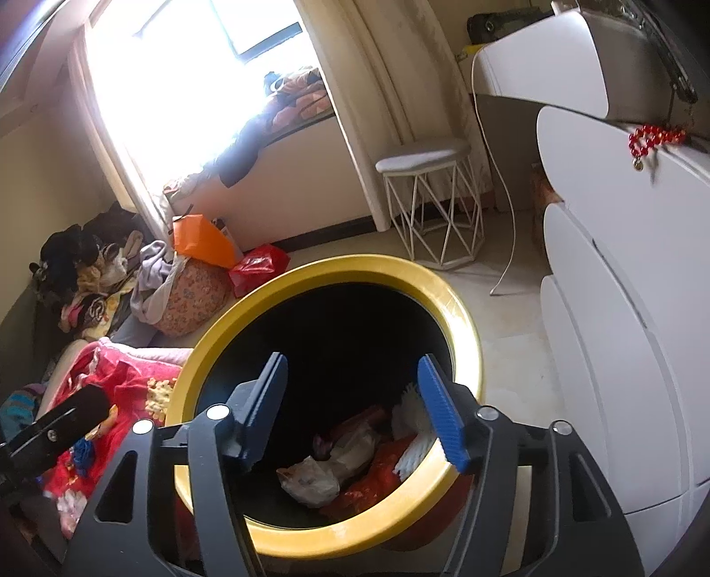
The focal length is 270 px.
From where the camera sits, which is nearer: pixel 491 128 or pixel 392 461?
pixel 392 461

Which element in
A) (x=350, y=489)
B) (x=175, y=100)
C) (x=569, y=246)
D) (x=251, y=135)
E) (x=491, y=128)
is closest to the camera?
(x=350, y=489)

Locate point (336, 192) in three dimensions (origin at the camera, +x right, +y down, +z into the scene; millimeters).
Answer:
(-90, -505, 1321)

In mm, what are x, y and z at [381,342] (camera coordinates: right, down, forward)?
(30, 55, 293)

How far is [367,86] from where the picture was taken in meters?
0.826

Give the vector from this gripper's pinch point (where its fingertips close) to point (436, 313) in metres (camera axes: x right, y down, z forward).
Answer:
(0.060, -0.021, 0.064)

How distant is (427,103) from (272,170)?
32.86 inches

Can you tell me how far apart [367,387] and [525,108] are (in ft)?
3.791

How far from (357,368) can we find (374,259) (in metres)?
0.147

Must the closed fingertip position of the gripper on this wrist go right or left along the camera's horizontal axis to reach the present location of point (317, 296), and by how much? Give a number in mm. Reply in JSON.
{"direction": "left", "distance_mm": 39}

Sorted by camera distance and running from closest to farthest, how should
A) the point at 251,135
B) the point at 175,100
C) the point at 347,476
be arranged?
the point at 347,476
the point at 251,135
the point at 175,100

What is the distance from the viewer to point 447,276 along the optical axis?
0.967 metres

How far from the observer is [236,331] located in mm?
276

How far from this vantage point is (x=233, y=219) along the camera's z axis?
1525 mm

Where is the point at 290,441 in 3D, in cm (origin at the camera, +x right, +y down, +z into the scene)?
(-8.1, 19.0, 30.3)

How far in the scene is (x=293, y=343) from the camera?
0.304 m

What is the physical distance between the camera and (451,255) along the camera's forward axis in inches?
40.25

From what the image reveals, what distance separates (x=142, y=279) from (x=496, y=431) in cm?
168.1

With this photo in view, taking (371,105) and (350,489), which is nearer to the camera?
(350,489)

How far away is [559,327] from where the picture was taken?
48.3 cm

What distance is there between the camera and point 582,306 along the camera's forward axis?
349 mm

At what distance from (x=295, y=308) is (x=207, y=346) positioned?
0.106 metres

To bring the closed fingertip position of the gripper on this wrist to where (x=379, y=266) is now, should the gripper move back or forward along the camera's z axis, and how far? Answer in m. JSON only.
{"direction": "forward", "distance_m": 0.122}

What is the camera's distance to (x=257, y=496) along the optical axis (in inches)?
7.53

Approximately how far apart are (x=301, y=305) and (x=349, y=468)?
0.206m

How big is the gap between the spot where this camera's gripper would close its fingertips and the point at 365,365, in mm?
207
